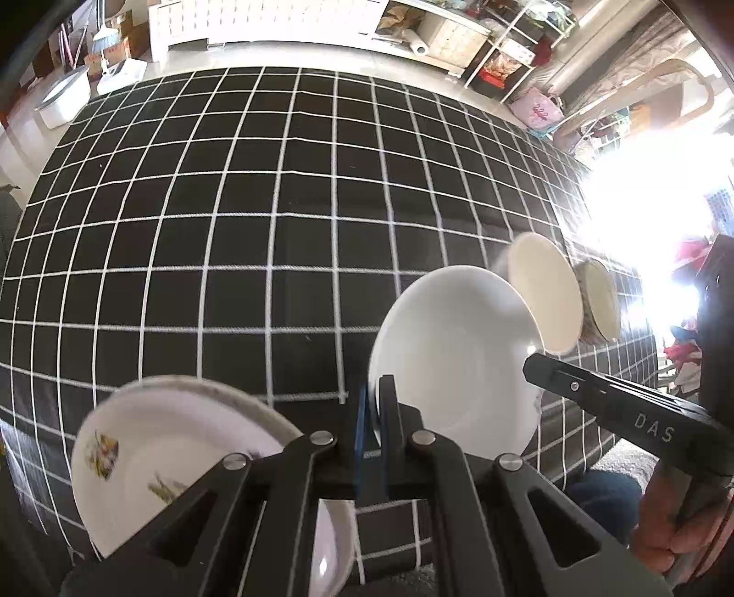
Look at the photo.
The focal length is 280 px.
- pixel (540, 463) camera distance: 0.25 m
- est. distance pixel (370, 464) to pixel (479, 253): 0.23 m
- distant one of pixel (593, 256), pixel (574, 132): pixel (574, 132)
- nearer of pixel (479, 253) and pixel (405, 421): pixel (405, 421)
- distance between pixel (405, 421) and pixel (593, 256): 0.52 m
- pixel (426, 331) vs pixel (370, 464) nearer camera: pixel (426, 331)
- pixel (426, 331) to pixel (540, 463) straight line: 0.26 m
